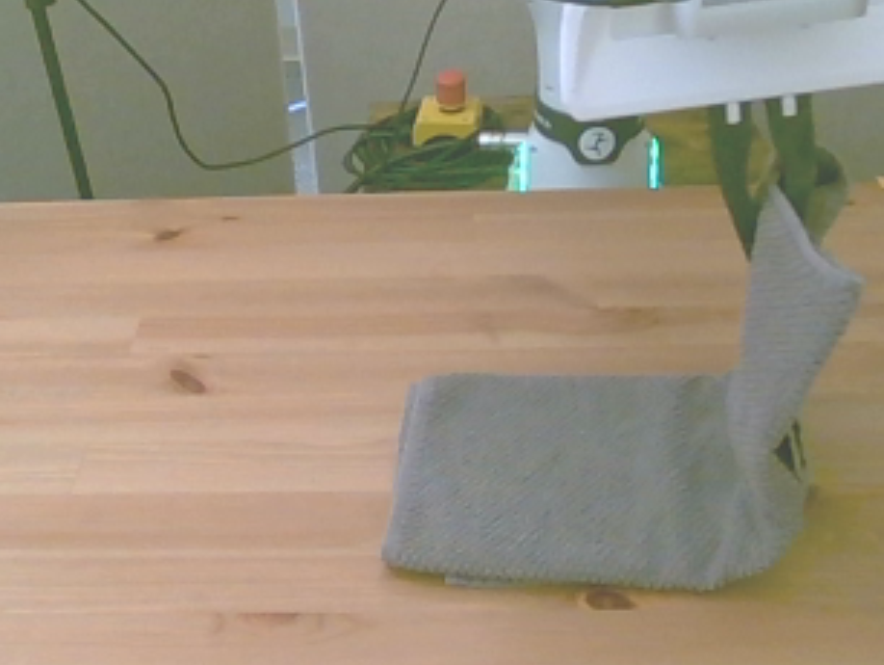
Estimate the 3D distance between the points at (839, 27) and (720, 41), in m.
0.056
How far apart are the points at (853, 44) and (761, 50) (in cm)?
4.4
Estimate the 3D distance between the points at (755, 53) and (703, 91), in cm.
3.0
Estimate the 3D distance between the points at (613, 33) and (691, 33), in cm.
3.8
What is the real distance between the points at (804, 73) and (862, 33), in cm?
3.2
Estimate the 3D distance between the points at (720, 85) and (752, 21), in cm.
3.4
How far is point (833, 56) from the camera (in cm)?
55.5
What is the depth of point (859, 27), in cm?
55.0
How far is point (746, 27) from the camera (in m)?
0.556
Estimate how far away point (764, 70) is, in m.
0.561
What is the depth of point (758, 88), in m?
0.566
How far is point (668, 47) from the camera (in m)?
0.563
